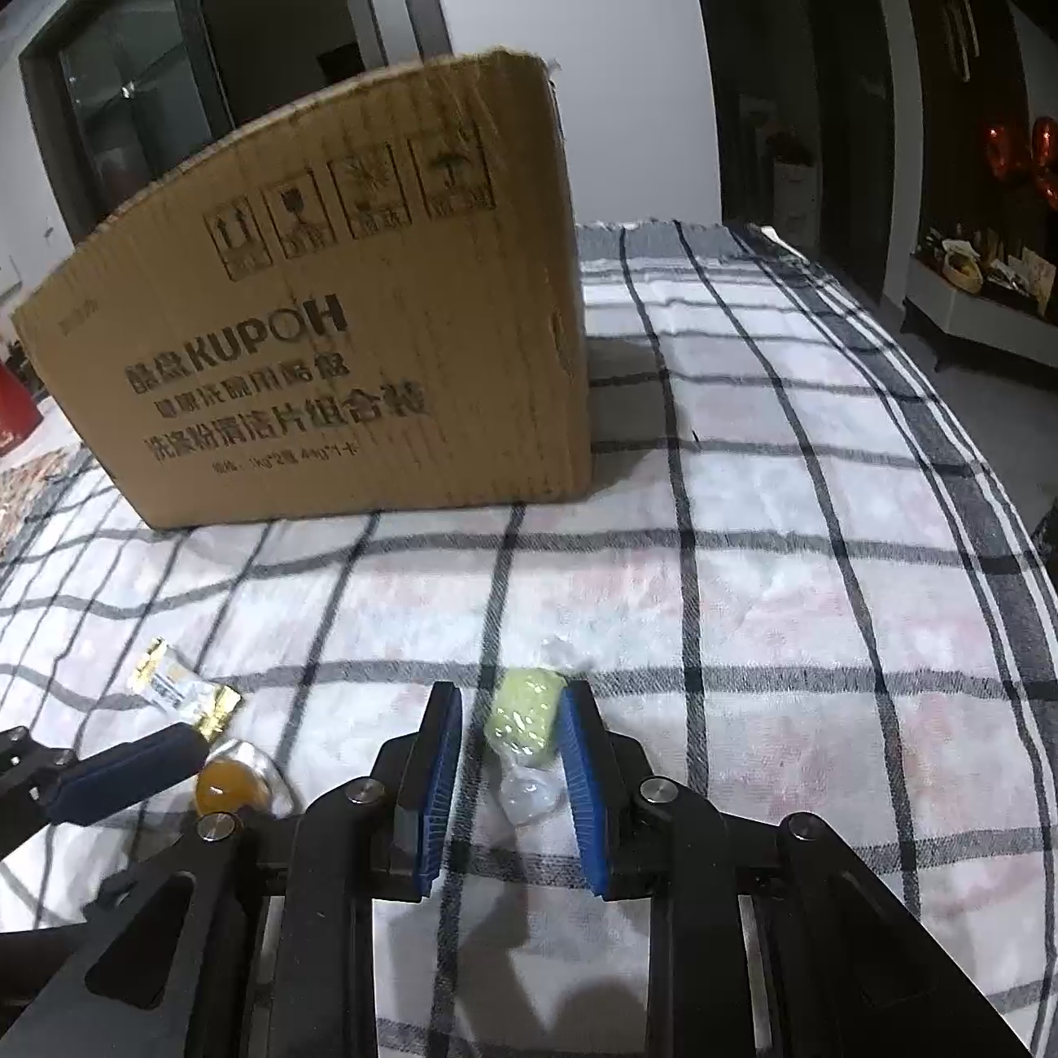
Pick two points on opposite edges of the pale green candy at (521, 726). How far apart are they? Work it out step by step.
Physical span ≈ 2.5 cm
Opposite edges: (516, 759), (531, 668)
Span in the image = √((531 − 516)² + (759 − 668)²) = 92 px
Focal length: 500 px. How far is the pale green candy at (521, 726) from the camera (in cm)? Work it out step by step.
Depth = focal length × physical span ÷ span in the image = 500 × 2.5 ÷ 92 = 13.6 cm
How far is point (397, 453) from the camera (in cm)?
17.0
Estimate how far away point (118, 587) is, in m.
0.209
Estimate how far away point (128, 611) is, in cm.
19.4
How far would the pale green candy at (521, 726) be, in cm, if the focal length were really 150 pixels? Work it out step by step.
Depth = focal length × physical span ÷ span in the image = 150 × 2.5 ÷ 92 = 4.1 cm
